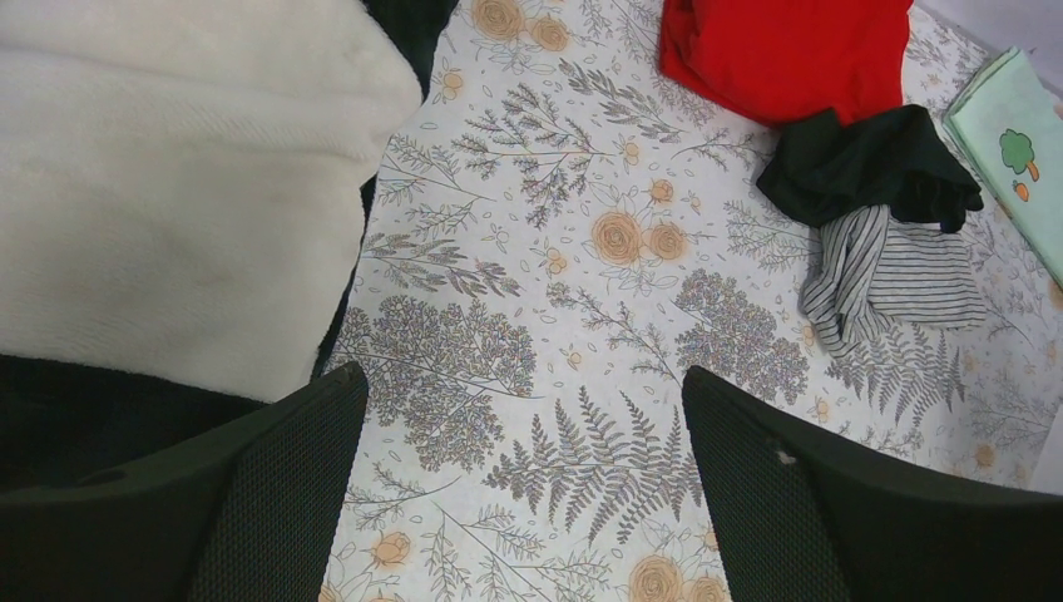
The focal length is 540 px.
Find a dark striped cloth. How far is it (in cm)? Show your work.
Position in the image: (895, 276)
Edges: (871, 207), (896, 319)
Apparent span = sqrt((896 - 871)**2 + (319 - 207)**2) = 115 px
Actual span ~ 9.5 cm
Distance = focal length * actual span / apparent span = 540 * 9.5 / 115 = 44.6 cm
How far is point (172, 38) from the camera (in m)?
0.133
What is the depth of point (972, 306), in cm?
45.4
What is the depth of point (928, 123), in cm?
41.3
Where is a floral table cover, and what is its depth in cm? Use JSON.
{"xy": [584, 260], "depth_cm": 37.6}
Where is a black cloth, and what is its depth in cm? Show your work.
Position in the image: (880, 162)
Edges: (768, 163), (966, 170)
Apparent span = sqrt((966 - 768)**2 + (170 - 163)**2) = 198 px
Actual span ~ 14.9 cm
Distance = focal length * actual span / apparent span = 540 * 14.9 / 198 = 40.6 cm
